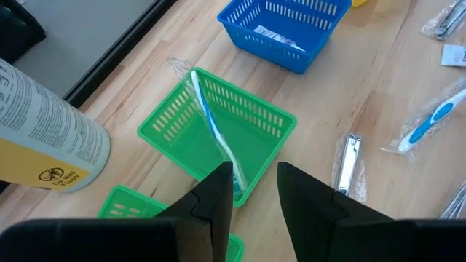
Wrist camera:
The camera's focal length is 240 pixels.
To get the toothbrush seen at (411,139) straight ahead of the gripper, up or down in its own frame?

down

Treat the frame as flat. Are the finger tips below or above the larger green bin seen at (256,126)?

Below

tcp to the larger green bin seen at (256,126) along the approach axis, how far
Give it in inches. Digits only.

7.6

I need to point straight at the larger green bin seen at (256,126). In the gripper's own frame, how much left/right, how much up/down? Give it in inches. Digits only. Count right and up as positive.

0.7, -1.6

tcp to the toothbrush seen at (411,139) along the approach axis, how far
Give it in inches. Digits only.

6.2

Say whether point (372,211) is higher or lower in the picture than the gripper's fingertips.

Lower

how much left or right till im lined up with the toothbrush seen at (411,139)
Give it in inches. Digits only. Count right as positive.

7.7

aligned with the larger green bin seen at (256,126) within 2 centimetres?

No

